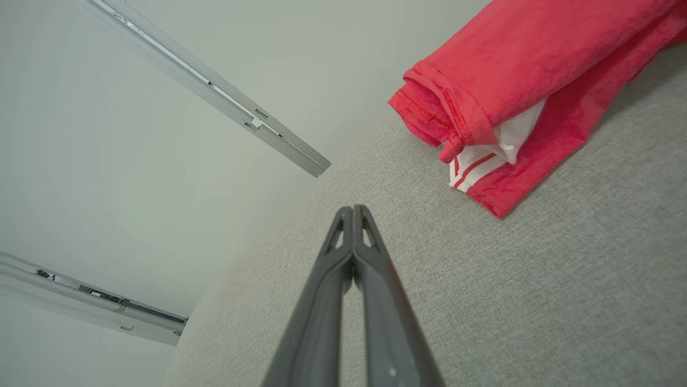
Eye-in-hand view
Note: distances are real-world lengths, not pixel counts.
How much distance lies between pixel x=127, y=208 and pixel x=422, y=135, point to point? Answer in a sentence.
That's roughly 102.0 centimetres.
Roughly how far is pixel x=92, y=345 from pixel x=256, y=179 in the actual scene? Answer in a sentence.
They're about 75.4 centimetres apart.
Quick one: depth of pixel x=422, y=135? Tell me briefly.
24.1 centimetres or so.
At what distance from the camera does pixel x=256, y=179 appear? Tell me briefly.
84.5 centimetres from the camera.
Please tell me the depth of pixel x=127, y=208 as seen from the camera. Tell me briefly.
Maybe 86.9 centimetres.
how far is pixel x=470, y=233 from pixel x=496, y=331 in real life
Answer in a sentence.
They're about 6.4 centimetres apart.
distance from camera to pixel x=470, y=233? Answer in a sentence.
It's 18.9 centimetres away.
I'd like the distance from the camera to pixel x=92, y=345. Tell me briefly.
Around 80.8 centimetres.
